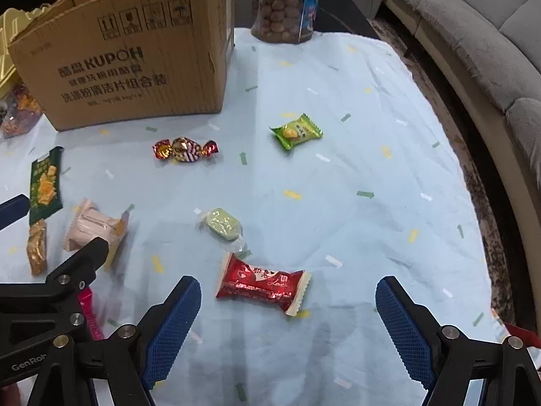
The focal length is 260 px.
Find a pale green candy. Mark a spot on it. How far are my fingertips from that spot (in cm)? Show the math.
Where the fingertips would meet: pixel (290, 277), depth ≈ 12.9 cm
Pale green candy: pixel (218, 219), depth ≈ 19.0 cm
Ahead = object depth - fingertip depth = 19.0 - 12.9 = 6.1 cm
Right of the fingertips ≈ -5.4 cm
Down from the fingertips ≈ -2.7 cm
Total distance = √(ahead² + right² + down²) = √(6.1² + (-5.4)² + (-2.7)²) = 8.6 cm
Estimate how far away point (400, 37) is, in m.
1.196
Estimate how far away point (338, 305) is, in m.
0.176
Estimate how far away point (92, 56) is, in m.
0.148
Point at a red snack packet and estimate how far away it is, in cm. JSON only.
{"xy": [283, 288], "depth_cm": 16.4}
